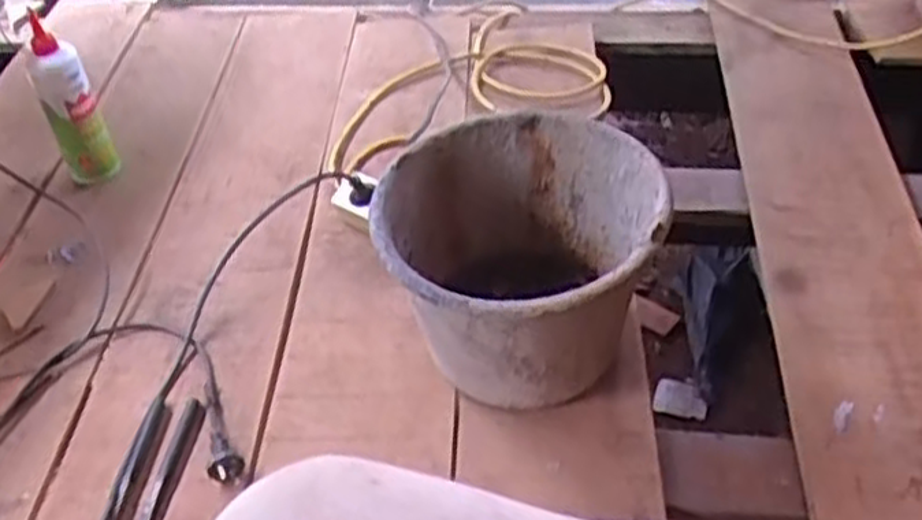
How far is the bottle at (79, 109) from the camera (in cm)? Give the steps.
Edges: (33, 12), (99, 182)
Physical span ≈ 23.5 cm
Apparent span = sqrt((99 - 33)^2 + (182 - 12)^2) = 182 px
Focal length ≈ 940 px
Depth = focal length * physical span / apparent span = 940 * 23.5 / 182 = 121.4 cm
